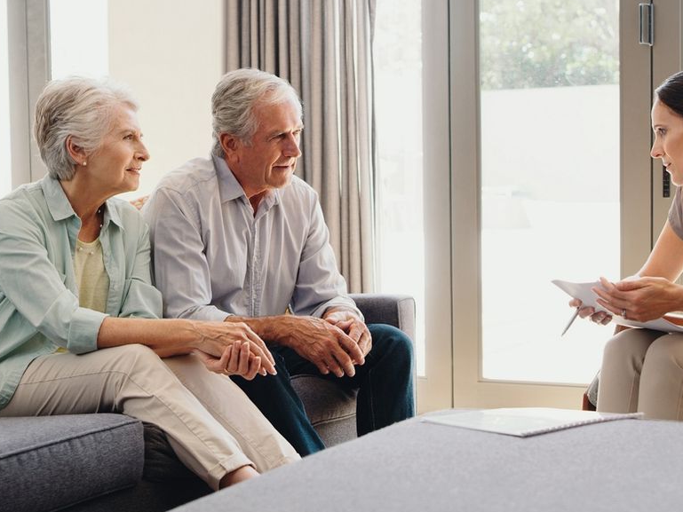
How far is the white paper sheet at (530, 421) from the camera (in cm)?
170.4
